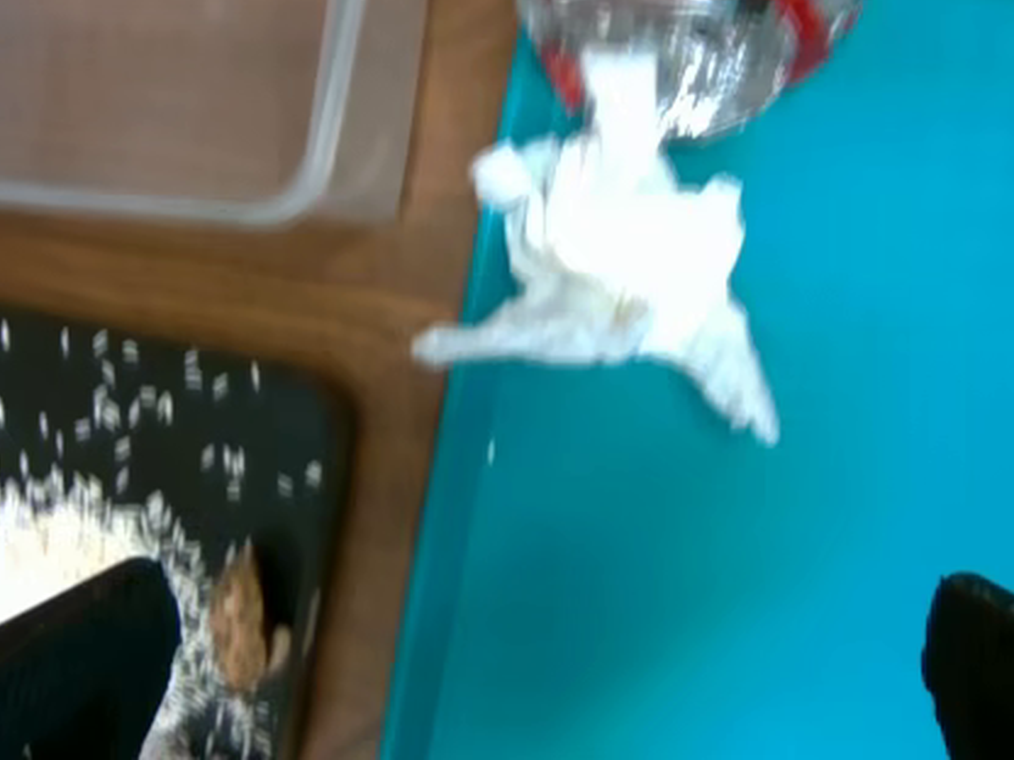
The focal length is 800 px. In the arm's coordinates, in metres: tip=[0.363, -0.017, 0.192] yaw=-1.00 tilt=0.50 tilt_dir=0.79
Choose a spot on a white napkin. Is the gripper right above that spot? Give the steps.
White napkin: at (625, 239)
Going straight down, the gripper lands at: (612, 434)
Error right in the picture: about 0.004 m
Error up in the picture: about 0.066 m
Picture right, in the arm's axes = (cos(yaw), sin(yaw)) = (cos(-1.00), sin(-1.00)) = (0.540, -0.841)
Picture up, in the arm's axes = (-sin(yaw), cos(yaw)) = (0.841, 0.540)
Move = error right * picture right + error up * picture up = 0.004 * (0.540, -0.841) + 0.066 * (0.841, 0.540) = (0.058, 0.032) m
New position = tip + move = (0.363, -0.017) + (0.058, 0.032) = (0.421, 0.015) m
Length of the move = sqrt(0.058^2 + 0.032^2) = 0.066 m
Lined up (within 0.02 m)? 0.066 >= 0.02, so no
